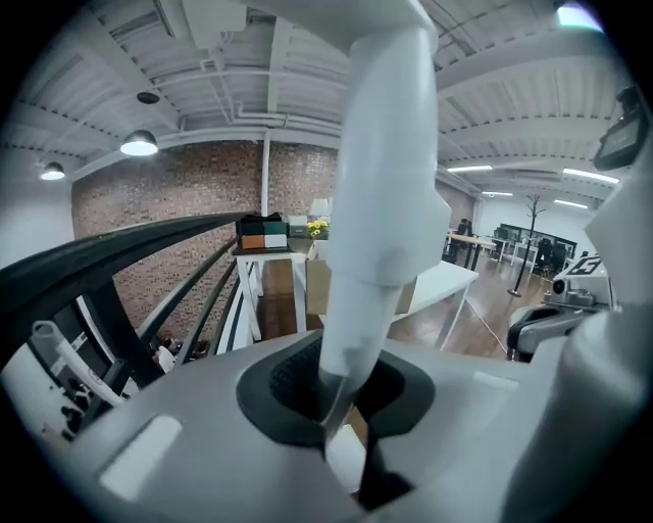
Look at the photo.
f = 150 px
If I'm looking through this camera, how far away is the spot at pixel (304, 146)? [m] 2.53 m
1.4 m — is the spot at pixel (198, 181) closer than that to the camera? nope
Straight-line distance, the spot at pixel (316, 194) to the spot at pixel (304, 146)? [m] 0.97 m
